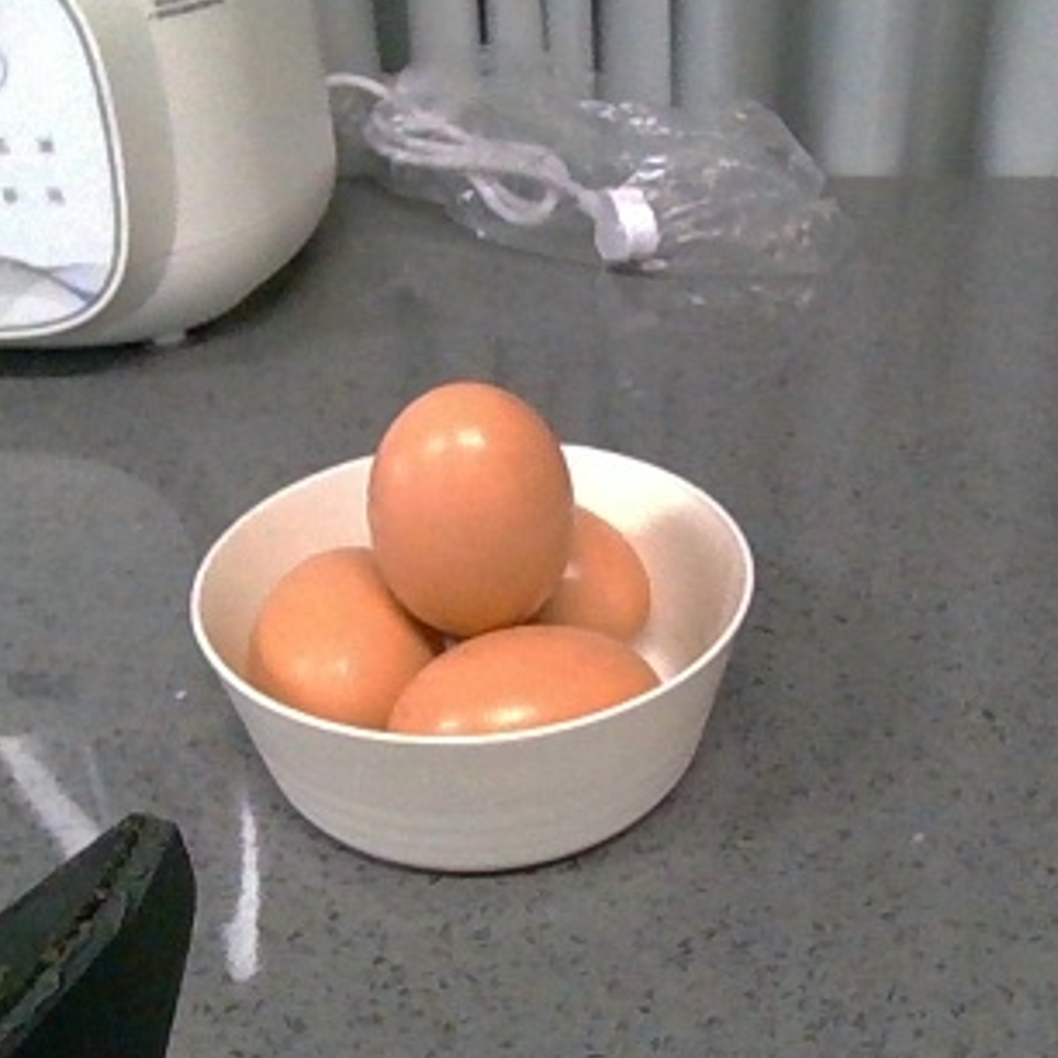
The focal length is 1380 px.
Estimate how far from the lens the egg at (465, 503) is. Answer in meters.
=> 0.269 m.
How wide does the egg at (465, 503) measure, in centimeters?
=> 4.1 cm.
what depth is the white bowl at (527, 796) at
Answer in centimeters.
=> 25.7 cm.
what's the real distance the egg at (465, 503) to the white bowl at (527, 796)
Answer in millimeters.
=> 58 mm.
